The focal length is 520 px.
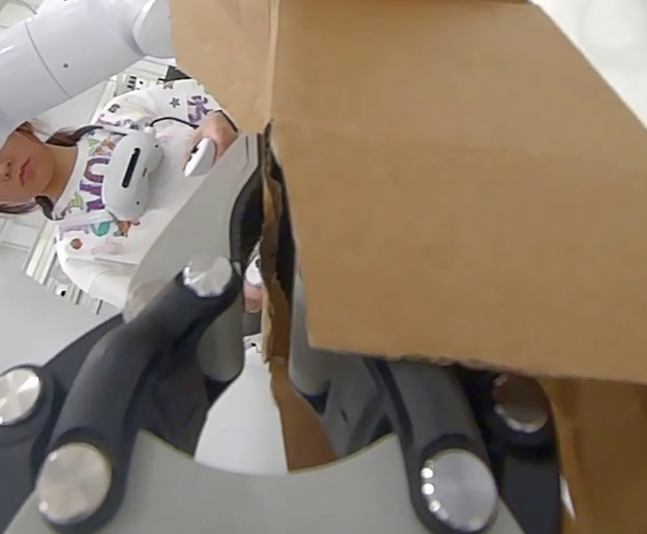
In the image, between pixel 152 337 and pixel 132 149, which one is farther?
pixel 132 149

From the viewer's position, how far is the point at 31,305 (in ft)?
1.367

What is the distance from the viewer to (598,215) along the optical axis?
0.283 feet

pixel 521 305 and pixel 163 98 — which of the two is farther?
pixel 163 98

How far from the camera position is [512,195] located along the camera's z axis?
0.085 m

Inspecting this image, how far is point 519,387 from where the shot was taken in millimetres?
75

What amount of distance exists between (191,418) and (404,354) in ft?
0.122

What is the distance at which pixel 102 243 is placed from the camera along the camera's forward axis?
88.6cm

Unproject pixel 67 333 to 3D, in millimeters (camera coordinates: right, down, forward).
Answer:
(-213, 55, 434)

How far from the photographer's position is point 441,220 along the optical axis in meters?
0.080

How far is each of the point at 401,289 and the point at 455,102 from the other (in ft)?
0.146

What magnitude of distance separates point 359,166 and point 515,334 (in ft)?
0.109

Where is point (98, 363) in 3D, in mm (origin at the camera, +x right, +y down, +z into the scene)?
(-31, 13, 73)

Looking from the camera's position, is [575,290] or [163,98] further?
[163,98]

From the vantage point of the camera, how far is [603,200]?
88mm

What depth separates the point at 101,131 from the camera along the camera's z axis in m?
0.876

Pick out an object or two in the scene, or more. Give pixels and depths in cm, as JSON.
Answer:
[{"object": "carton", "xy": [475, 168], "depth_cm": 8.6}]

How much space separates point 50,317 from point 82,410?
16.11 inches
